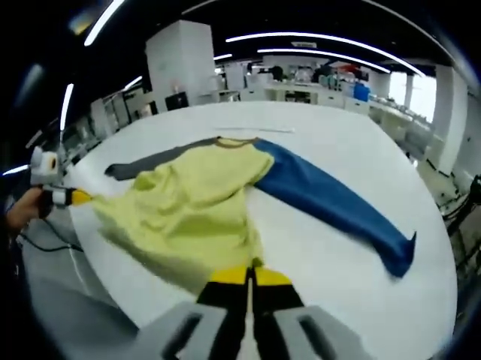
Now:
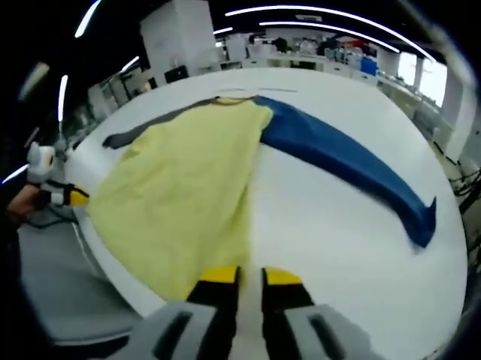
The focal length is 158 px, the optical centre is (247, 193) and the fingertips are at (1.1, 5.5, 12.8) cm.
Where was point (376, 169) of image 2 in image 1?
[360, 211]
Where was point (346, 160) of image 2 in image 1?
[332, 205]
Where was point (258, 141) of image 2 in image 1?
[256, 186]
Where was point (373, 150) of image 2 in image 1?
[360, 192]
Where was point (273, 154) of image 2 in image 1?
[268, 199]
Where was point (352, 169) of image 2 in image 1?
[336, 213]
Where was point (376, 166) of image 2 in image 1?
[359, 207]
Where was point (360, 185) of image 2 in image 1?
[344, 228]
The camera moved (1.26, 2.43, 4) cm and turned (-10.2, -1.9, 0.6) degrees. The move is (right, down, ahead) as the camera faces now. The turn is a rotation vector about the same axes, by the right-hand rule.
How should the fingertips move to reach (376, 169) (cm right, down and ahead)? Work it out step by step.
In image 1: (360, 211)
Lens distortion: too large to triangulate
Depth by eye ≈ 16.2 cm
Right of the camera ≈ 17.7 cm
Down from the camera ≈ -3.4 cm
From the fingertips = (right, down, depth) - fingertips = (17.7, -3.4, 16.2) - (1.1, 5.5, 12.8) = (16.6, -8.9, 3.4) cm
If I closed now, would that point be between the fingertips? no
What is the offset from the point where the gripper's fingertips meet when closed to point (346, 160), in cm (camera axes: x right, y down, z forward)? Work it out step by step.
In image 1: (332, 205)
Lens distortion: too large to triangulate
Depth by eye ≈ 17.4 cm
Right of the camera ≈ 12.9 cm
Down from the camera ≈ -4.4 cm
From the fingertips = (right, down, depth) - fingertips = (12.9, -4.4, 17.4) - (1.1, 5.5, 12.8) = (11.8, -9.9, 4.6) cm
If I closed now, would that point be between the fingertips? no
